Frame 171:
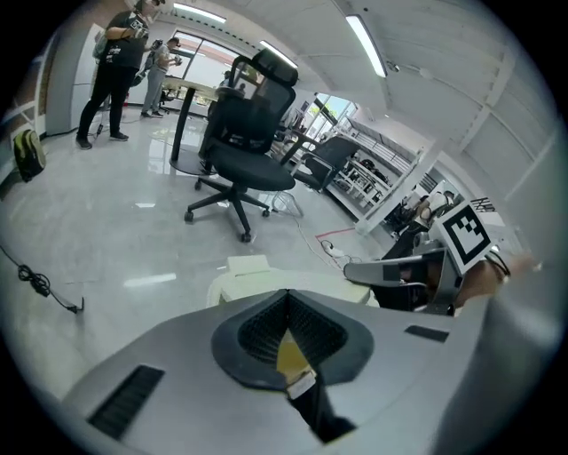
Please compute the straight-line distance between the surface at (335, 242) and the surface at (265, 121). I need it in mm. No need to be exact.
1393mm
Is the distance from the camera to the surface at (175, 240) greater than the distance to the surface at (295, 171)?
No
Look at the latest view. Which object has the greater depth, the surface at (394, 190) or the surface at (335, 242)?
The surface at (394, 190)
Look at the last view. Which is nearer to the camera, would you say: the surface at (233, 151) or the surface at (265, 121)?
The surface at (233, 151)
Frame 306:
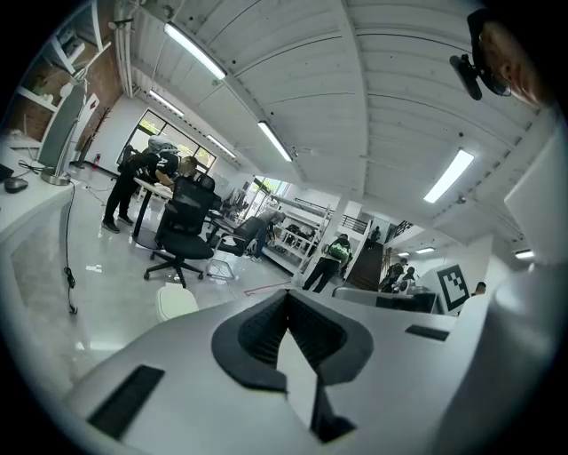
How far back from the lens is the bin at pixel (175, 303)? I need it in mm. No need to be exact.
521mm
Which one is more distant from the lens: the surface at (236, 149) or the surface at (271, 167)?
The surface at (271, 167)
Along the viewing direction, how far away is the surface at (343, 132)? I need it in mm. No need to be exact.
1875mm
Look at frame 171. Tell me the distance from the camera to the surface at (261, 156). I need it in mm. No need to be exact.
895mm
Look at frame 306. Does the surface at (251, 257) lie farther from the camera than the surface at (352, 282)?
No
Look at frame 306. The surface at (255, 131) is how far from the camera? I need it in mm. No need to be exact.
2910mm
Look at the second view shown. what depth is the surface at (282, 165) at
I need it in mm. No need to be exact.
4141mm
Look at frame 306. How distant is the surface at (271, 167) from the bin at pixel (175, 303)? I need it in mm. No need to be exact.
4823mm
